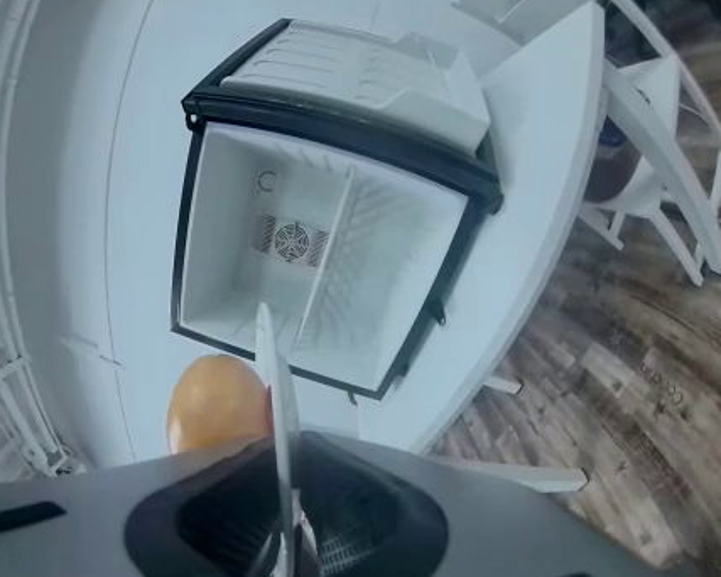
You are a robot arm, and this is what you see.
From the lens, the surface at <110, 424> is about 1.36 m away.
The scene depth at the surface at <63, 275> is 0.95 m.
Given the surface at <357, 147> and the surface at <350, 265>, the farther one from the lens is the surface at <350, 265>.
The surface at <110, 424> lies at a distance from the surface at <159, 375> of about 1.11 m.
As for the surface at <159, 375> and the surface at <265, 78>, the farther away is the surface at <159, 375>.
Straight-line distance, the surface at <357, 147> to the surface at <350, 265>: 0.32 m.
From where the picture was taken, the surface at <140, 321> is about 1.10 m away.
